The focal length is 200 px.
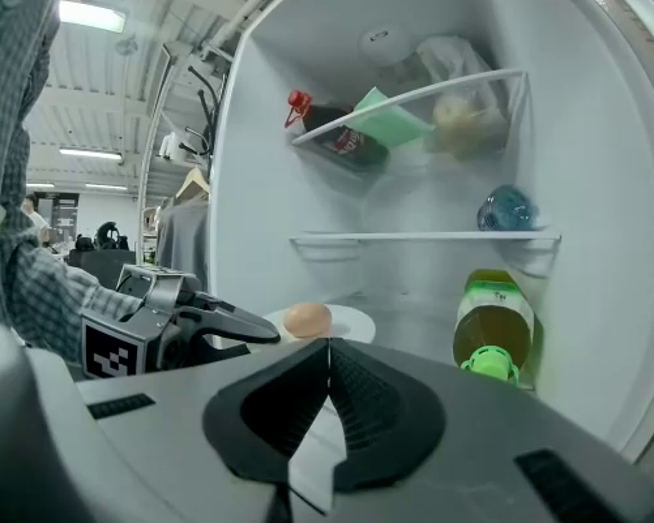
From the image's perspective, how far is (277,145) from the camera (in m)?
0.339

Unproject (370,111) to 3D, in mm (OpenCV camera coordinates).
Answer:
(66, -229, 252)

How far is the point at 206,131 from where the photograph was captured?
0.650 m

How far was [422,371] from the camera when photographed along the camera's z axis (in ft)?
0.237

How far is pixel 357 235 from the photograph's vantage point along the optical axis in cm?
28.2

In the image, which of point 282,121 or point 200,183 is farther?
point 200,183

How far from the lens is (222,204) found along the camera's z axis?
0.921ft

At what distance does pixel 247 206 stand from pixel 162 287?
200 millimetres

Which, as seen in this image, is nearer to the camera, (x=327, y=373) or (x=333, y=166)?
(x=327, y=373)

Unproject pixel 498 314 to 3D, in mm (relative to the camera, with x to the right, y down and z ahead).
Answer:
(171, 57, 160)

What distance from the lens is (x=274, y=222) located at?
356 millimetres

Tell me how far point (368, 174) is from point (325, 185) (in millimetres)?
181

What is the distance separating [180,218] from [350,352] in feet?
2.516

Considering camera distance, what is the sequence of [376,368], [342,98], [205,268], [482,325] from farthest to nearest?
[205,268] → [342,98] → [482,325] → [376,368]

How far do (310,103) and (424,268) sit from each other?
453 millimetres

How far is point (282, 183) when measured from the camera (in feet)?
1.182

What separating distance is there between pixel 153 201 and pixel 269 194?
180.2 cm

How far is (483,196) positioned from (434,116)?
223 millimetres

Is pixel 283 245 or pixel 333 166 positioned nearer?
pixel 283 245

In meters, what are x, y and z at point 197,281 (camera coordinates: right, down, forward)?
(-0.143, 0.023, 0.199)

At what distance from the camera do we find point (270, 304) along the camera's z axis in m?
0.364

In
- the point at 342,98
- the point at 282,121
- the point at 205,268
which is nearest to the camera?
the point at 282,121

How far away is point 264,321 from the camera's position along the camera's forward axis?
217 mm
